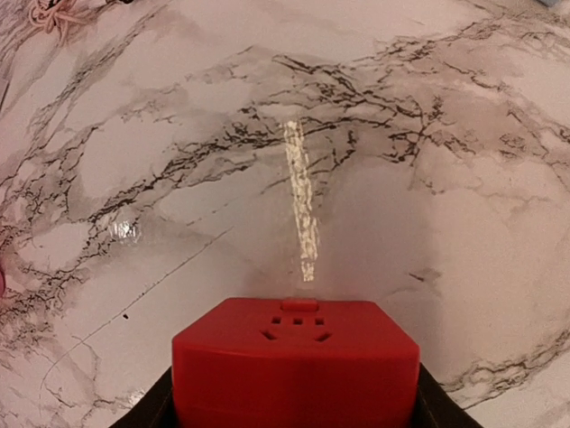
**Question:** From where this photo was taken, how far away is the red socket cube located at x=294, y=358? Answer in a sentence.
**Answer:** Relative to the camera, the red socket cube located at x=294, y=358 sits at a depth of 2.4 inches.

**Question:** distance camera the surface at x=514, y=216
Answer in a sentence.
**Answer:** Looking through the camera, the surface at x=514, y=216 is about 4.3 inches away.

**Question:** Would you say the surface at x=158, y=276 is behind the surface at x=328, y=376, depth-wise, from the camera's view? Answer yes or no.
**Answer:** Yes.

